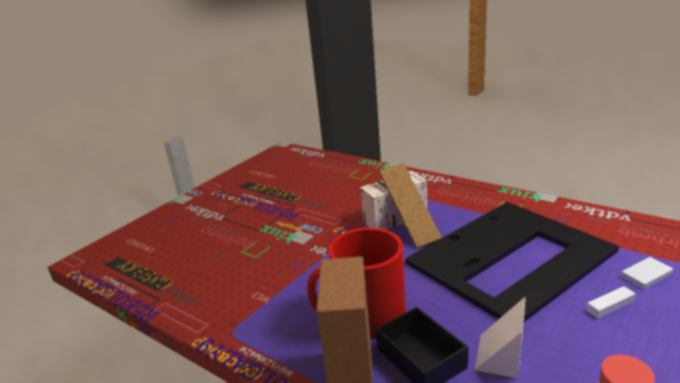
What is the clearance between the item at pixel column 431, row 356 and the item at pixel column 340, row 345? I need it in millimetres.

about 7 mm

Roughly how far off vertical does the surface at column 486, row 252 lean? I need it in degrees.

about 90 degrees

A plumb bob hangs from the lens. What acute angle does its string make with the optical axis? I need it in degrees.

about 63 degrees

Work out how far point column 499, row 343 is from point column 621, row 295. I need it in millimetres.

about 178 mm

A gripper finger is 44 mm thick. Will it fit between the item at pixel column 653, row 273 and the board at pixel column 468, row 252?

no

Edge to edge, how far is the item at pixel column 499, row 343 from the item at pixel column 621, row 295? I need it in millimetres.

about 93 mm

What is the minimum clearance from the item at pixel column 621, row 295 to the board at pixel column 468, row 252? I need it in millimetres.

about 34 mm

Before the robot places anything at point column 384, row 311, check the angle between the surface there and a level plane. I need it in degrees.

about 90 degrees

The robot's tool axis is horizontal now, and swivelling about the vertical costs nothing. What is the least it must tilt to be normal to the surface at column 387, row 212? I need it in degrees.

about 0 degrees

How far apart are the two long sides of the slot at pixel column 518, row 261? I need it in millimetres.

about 49 mm

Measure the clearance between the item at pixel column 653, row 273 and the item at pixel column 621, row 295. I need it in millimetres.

about 26 mm

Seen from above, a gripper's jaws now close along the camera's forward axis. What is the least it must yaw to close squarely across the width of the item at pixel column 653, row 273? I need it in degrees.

about 28 degrees

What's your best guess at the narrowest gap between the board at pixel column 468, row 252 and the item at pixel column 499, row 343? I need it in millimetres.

about 18 mm

